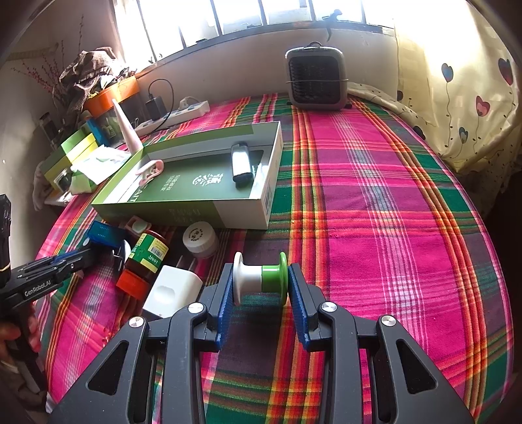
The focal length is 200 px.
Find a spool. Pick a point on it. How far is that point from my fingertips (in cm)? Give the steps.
Where the fingertips would meet: pixel (261, 274), depth ≈ 12.9 cm
Spool: pixel (249, 279), depth ≈ 11.1 cm
Forward = object depth - fingertip depth = 11.1 - 12.9 = -1.8 cm
Right of the fingertips ≈ -0.7 cm
Down from the fingertips ≈ -0.2 cm
Distance = sqrt(forward^2 + right^2 + down^2) = sqrt((-1.8)^2 + (-0.7)^2 + (-0.2)^2) = 1.9 cm
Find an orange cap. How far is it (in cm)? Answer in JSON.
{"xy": [134, 286], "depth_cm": 12.6}
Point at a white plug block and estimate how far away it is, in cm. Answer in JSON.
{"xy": [176, 287], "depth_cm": 12.5}
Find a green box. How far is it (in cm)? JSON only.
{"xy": [194, 189], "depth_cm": 22.8}
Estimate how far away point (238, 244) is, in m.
0.164
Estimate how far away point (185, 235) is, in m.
0.157
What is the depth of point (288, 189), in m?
0.198
